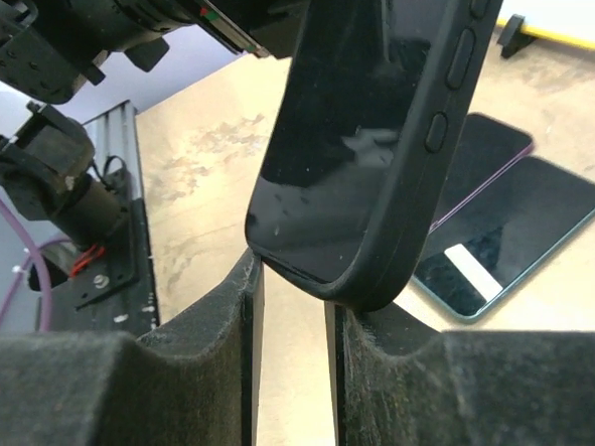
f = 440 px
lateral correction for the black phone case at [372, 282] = 0.6 inches to the right.
